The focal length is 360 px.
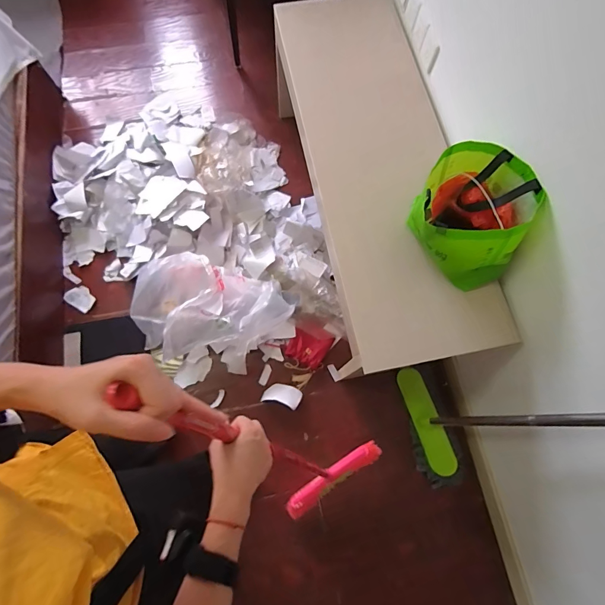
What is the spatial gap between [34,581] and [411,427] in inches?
47.45

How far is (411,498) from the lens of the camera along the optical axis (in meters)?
1.25

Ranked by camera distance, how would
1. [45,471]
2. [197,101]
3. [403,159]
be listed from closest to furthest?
[45,471] → [403,159] → [197,101]

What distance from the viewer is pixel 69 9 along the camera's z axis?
1.89m

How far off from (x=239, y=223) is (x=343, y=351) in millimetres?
645

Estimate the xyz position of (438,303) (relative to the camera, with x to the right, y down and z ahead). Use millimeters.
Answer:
(361, 4, 960)

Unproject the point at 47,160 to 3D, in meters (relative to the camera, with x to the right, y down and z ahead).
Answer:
(-1.075, -0.599, 1.519)

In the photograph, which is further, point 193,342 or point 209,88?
point 209,88

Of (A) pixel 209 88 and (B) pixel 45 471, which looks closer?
(B) pixel 45 471

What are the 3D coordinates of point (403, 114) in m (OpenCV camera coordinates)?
(0.374, -0.694, 1.331)

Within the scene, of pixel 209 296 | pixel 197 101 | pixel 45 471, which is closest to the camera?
pixel 45 471

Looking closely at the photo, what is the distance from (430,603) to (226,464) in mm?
1074

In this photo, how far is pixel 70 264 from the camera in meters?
1.47

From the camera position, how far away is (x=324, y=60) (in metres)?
1.32

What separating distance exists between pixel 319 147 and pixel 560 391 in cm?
122.6

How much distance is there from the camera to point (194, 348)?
4.326 ft

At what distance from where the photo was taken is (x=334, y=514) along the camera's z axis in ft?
4.12

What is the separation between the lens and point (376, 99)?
1341mm

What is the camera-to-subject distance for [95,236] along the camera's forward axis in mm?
1497

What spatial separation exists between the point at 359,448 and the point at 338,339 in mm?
387

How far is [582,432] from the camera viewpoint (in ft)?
2.63

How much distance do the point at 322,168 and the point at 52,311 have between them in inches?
47.61
